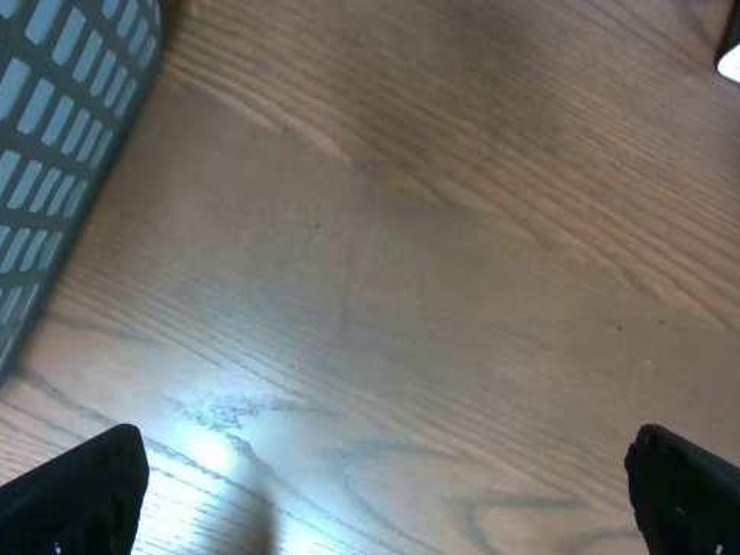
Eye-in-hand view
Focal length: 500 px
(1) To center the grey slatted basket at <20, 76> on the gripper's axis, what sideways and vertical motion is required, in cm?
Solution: 15.6cm to the left, 5.7cm up
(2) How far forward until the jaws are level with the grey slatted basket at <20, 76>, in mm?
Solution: 159mm
